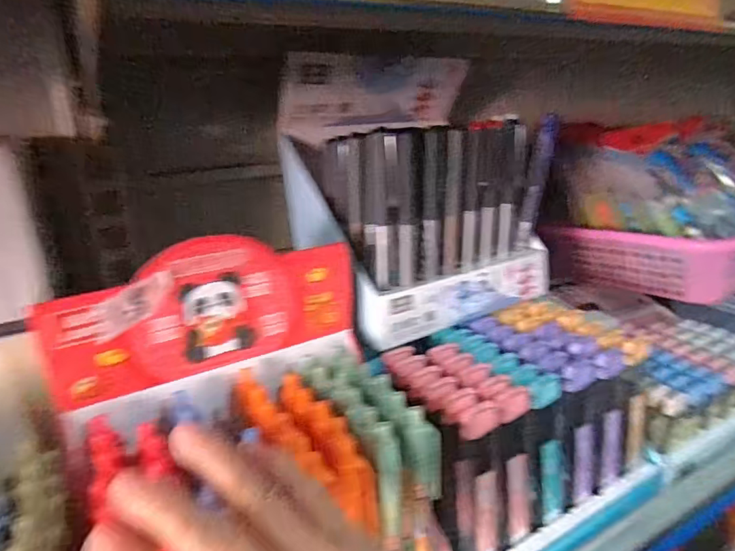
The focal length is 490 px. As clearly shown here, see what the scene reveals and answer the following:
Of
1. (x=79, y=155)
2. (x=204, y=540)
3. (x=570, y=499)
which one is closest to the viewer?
(x=204, y=540)

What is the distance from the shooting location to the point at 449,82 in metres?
0.422

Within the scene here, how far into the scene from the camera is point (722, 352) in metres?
0.401

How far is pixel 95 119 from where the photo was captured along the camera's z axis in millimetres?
340

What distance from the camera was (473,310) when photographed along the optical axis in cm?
35.4

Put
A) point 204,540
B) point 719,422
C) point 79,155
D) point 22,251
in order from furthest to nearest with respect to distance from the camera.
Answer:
point 719,422 → point 79,155 → point 22,251 → point 204,540

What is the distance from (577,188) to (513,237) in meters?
0.180

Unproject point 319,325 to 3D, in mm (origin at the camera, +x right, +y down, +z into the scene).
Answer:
(-29, 31, 308)

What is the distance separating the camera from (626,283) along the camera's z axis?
474mm

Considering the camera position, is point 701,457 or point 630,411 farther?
point 701,457

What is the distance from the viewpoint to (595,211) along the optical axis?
493 millimetres

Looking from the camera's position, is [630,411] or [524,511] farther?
[630,411]

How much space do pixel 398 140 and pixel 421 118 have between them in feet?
0.519

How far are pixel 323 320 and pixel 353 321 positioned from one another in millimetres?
24

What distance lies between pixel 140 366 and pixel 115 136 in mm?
179

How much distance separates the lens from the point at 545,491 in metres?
0.292

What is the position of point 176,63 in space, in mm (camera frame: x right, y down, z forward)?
(-136, -151, 359)

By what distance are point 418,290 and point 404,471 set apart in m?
0.125

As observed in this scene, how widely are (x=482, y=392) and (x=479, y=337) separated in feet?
0.233

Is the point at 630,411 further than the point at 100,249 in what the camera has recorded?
No

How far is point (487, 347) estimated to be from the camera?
321 mm

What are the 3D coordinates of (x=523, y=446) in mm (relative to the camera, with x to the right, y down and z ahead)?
(89, 98, 275)

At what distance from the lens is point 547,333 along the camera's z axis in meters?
0.332
